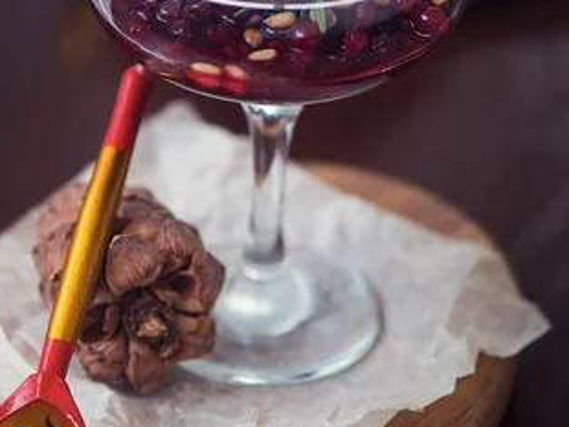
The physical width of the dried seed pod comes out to 2 in.
